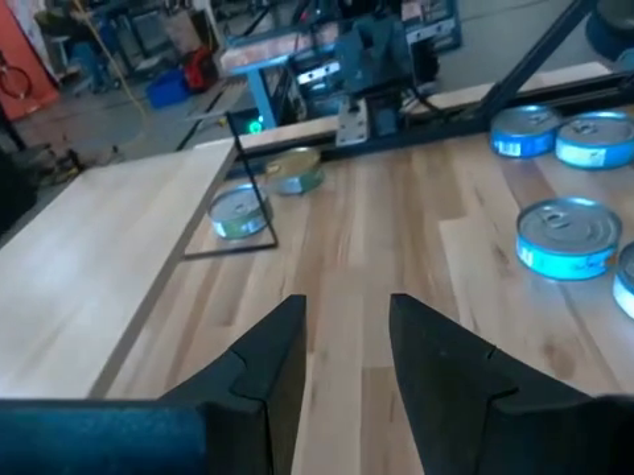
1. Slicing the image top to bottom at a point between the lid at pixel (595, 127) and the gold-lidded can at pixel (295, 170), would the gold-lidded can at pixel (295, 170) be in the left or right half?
Left
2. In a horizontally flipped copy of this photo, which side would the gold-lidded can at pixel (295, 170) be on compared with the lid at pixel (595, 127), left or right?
Right
